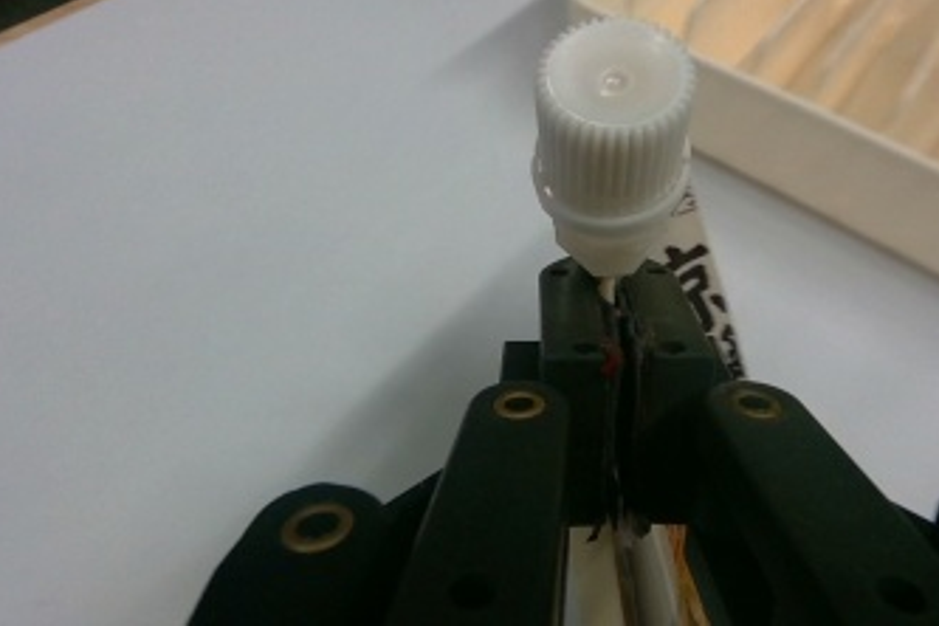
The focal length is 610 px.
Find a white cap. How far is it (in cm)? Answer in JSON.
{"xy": [616, 69], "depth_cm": 8.1}
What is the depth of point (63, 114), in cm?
26.4
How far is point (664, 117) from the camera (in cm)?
7.6
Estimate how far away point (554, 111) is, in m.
0.080
